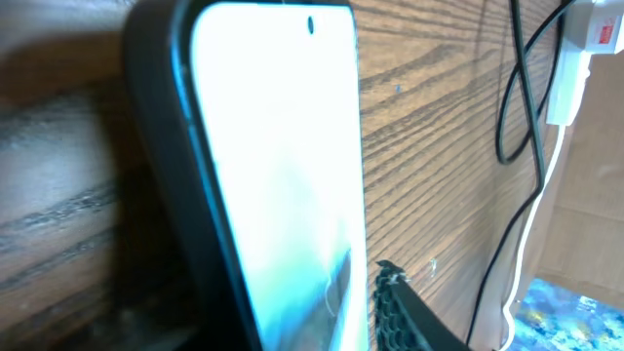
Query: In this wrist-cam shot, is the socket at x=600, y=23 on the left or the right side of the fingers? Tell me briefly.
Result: Right, no doubt.
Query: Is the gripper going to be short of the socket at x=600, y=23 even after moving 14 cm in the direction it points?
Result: yes
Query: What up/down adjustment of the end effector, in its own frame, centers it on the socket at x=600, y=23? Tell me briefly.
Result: Move 7.0 cm up.
